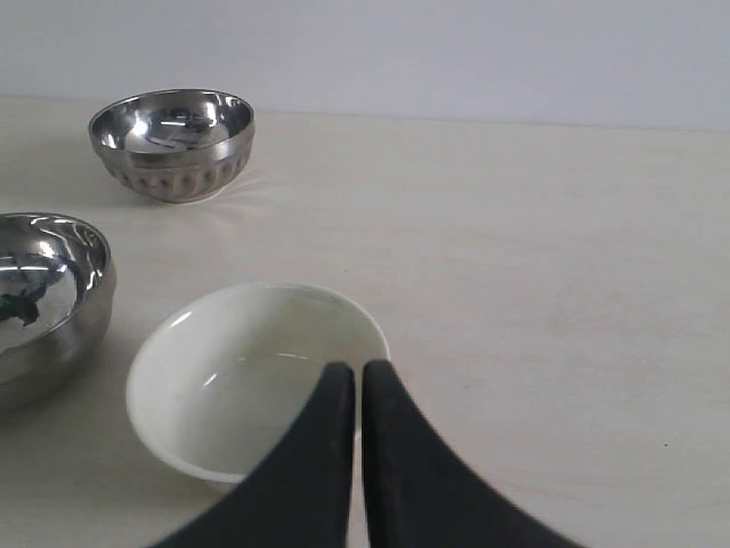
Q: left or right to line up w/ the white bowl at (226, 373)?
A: I'm going with left.
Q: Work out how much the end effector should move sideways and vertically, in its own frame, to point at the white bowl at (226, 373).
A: Move the gripper 0.081 m to the left and 0.118 m down.
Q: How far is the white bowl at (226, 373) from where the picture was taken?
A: Around 0.345 m.
